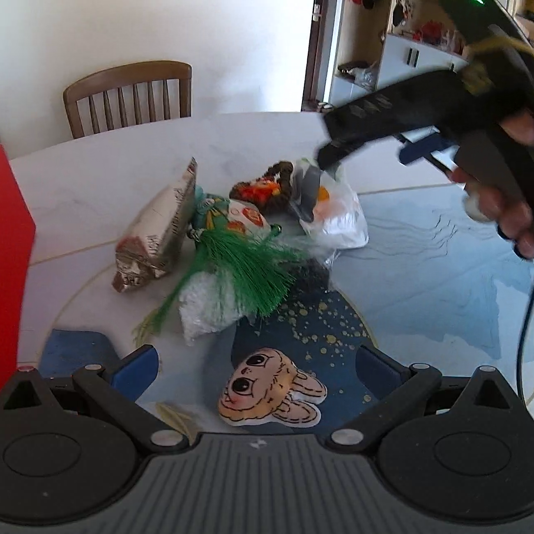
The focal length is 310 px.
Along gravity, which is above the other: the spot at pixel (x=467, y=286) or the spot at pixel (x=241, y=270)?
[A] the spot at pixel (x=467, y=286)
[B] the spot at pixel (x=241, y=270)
[B]
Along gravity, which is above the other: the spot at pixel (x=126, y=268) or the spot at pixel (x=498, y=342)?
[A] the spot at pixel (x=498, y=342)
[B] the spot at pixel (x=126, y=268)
[B]
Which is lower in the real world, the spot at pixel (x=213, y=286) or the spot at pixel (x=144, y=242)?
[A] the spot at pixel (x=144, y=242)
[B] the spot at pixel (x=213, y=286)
[B]
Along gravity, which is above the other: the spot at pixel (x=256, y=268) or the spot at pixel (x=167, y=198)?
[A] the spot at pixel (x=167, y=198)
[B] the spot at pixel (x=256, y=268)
[A]
